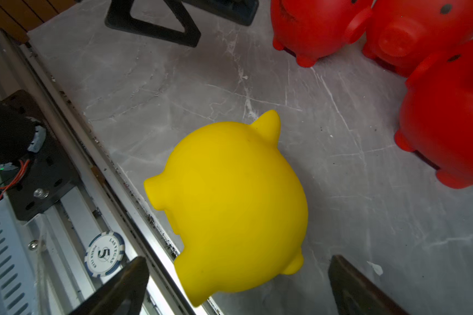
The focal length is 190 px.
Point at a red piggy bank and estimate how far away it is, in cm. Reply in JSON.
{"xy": [314, 25], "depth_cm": 20.0}
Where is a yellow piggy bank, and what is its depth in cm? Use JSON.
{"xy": [228, 193], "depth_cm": 10.3}
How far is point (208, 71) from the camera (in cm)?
27.3
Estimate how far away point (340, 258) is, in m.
0.09
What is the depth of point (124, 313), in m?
0.08
